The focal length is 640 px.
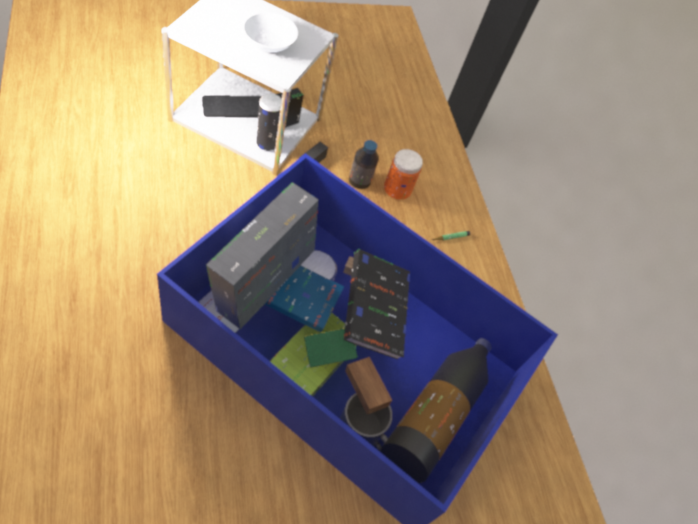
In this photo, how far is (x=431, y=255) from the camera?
1235 mm

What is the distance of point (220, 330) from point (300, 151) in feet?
1.994

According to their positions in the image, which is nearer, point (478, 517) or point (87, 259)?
point (478, 517)

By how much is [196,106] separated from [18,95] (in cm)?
40.0

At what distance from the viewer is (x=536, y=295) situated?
2.423m

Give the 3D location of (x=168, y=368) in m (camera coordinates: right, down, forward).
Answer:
(-0.331, 0.196, 1.168)

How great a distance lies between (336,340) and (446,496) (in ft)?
1.035

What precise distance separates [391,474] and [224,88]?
40.45 inches

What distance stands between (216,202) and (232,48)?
0.325 m

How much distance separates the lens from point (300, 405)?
1.044 m

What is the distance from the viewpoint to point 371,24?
6.060ft

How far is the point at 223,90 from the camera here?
5.145ft

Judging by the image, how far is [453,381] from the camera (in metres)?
1.122

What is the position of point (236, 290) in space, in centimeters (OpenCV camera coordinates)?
(-17.5, 4.4, 99.1)

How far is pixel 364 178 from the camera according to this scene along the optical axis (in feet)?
4.796

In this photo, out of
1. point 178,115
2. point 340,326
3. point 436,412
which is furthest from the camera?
point 178,115

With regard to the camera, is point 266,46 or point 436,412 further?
point 266,46

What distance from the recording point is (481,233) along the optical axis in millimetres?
1489

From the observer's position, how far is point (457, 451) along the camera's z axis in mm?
1183

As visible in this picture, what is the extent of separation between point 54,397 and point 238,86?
862 mm

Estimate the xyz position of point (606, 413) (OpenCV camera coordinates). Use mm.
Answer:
(882, 519, 2201)

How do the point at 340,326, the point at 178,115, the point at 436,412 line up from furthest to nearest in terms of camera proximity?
the point at 178,115 → the point at 340,326 → the point at 436,412
